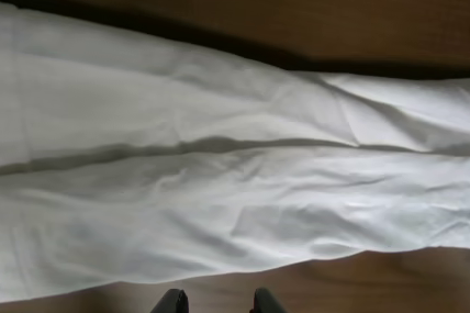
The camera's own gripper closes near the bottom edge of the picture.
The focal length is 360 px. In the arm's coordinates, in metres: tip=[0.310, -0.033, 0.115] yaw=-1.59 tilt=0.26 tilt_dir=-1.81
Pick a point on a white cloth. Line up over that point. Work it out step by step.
White cloth: pixel (280, 168)
Where the gripper would land: (157, 142)
Error right in the picture ≈ 0.069 m
Error up in the picture ≈ -0.020 m
Picture right, in the arm's axes = (cos(yaw), sin(yaw)) = (cos(-1.59), sin(-1.59)) = (-0.019, -1.000)
Picture up, in the arm's axes = (-sin(yaw), cos(yaw)) = (1.000, -0.019)
Move = error right · picture right + error up · picture up = 0.069 · (-0.019, -1.000) + (-0.020) · (1.000, -0.019) = (-0.021, -0.069) m
Goal = tip + move = (0.310, -0.033) + (-0.021, -0.069) = (0.289, -0.102) m
Length of the move = √((-0.021)² + (-0.069)²) = 0.072 m
Lined up before the move (within 0.02 m)? 0.072 ≥ 0.02, so no
